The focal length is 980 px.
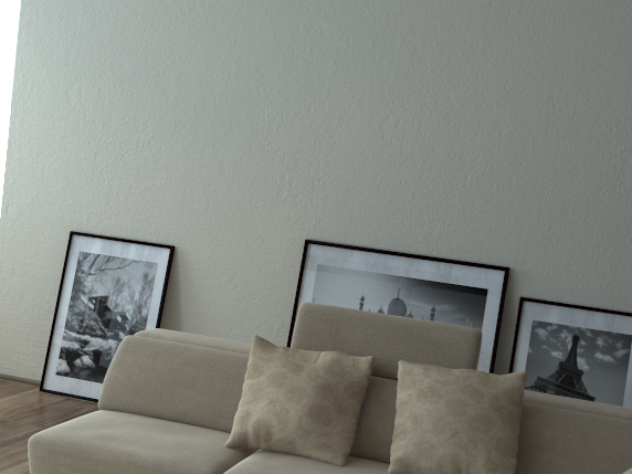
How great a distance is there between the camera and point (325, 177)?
567 centimetres

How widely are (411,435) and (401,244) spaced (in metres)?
1.96

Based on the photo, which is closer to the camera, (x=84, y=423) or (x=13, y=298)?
(x=84, y=423)

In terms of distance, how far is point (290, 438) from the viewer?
377 centimetres

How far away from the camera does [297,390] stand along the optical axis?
385 centimetres

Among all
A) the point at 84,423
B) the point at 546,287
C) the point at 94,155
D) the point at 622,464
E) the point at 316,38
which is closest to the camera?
the point at 622,464

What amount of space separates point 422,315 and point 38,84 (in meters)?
2.80

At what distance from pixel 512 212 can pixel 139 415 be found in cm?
237

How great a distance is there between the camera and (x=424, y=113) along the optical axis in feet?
18.0

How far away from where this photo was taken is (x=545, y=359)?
5253 millimetres

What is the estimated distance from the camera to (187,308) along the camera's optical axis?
19.4ft

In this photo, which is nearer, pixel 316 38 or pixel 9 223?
pixel 316 38

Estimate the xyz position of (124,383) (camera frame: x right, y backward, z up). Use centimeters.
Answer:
(-82, -420, -63)

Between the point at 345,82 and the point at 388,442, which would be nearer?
the point at 388,442

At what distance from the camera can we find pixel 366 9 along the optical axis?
18.3 ft

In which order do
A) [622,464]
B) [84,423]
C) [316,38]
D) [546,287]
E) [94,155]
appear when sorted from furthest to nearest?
[94,155], [316,38], [546,287], [84,423], [622,464]

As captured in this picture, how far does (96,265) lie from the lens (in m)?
6.03

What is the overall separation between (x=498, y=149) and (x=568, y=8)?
32.8 inches

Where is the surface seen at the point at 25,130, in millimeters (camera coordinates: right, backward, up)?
(-1811, -6207, 661)

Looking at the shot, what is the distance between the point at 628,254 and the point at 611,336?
1.46ft

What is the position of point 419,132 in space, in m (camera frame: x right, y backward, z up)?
(0.58, -5.51, 0.59)

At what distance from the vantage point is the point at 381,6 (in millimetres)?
5561

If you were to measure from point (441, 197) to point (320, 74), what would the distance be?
3.27 feet
